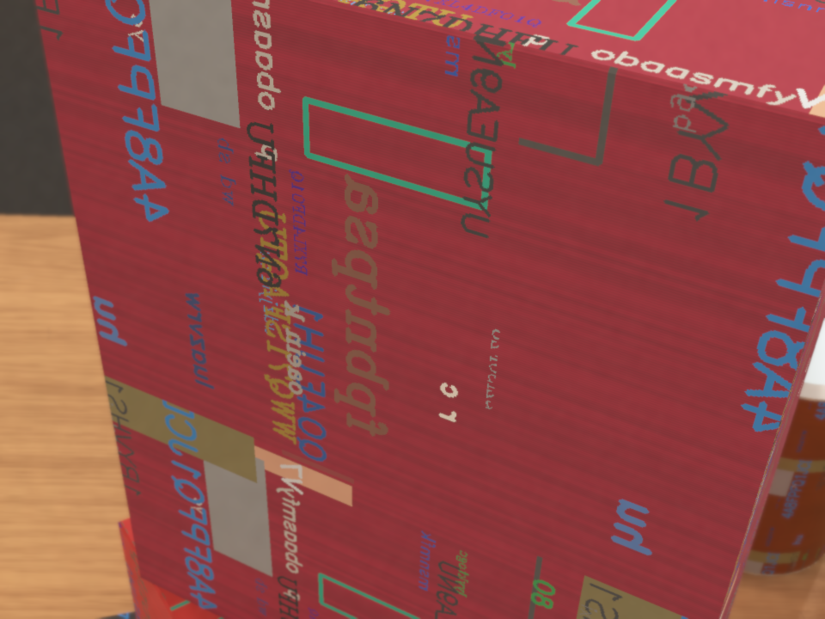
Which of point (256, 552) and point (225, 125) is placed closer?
point (225, 125)

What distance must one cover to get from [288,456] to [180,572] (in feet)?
0.271

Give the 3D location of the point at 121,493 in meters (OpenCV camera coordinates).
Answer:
(-0.135, 0.085, 0.512)

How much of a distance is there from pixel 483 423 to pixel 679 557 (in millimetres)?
50

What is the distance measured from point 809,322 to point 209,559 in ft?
0.661

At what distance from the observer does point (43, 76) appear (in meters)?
0.814

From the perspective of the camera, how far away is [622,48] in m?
0.190

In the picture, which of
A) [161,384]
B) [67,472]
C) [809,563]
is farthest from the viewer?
[67,472]

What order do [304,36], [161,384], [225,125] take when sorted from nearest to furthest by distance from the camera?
[304,36] → [225,125] → [161,384]

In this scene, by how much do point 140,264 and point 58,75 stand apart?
0.160 feet

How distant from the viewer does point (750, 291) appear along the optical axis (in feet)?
0.634

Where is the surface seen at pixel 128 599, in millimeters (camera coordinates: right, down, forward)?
(-119, 122, 465)

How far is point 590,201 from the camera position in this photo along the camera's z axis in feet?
0.653

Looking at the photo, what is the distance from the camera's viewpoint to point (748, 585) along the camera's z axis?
480 mm

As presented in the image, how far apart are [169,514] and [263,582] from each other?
3.4 cm

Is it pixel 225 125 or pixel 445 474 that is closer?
pixel 225 125

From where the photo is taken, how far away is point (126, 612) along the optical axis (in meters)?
0.459

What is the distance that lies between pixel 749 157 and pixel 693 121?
1.1cm

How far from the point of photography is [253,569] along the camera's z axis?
319 millimetres

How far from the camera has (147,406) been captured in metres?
0.301

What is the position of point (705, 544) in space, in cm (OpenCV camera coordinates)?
(6.1, 4.9, 23.0)

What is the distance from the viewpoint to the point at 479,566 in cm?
26.9

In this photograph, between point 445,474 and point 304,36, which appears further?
point 445,474
